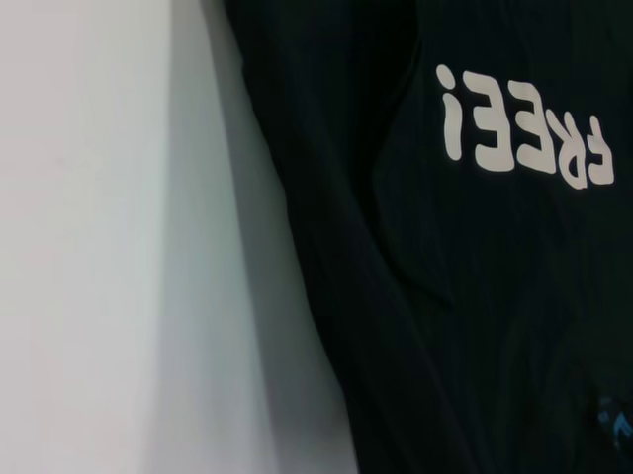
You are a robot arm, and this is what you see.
What's farther from the viewpoint: the shirt at 474,297 or the table at 98,248? Reply in plain English.
Of the shirt at 474,297 and the table at 98,248, the more distant from the viewpoint is the shirt.

What's farther from the viewpoint: the spot at 466,320 or the spot at 108,164? Reply in plain English.
Of the spot at 466,320 and the spot at 108,164, the more distant from the viewpoint is the spot at 466,320.

What's farther from the viewpoint: the spot at 541,121 or the spot at 145,330? Reply in plain English.
Of the spot at 541,121 and the spot at 145,330, the more distant from the viewpoint is the spot at 541,121.

What's farther from the viewpoint: the spot at 472,210 or the spot at 149,245? Reply in plain English.
Of the spot at 472,210 and the spot at 149,245, the more distant from the viewpoint is the spot at 472,210.

What's the distance from my viewpoint to the spot at 430,279? Reply in plain English.
The spot at 430,279 lies at roughly 10 inches from the camera.

